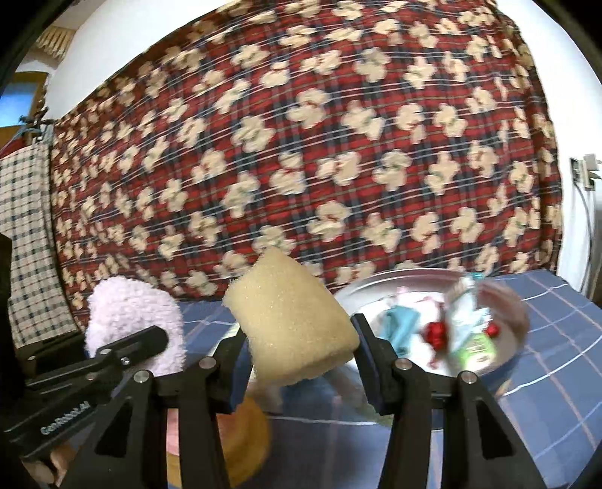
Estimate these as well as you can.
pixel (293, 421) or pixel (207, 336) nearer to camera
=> Pixel (293, 421)
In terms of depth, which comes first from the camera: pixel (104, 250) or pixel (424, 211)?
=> Pixel (424, 211)
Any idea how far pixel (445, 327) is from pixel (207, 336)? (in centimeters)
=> About 36.5 centimeters
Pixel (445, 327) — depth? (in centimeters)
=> About 22.7 centimeters
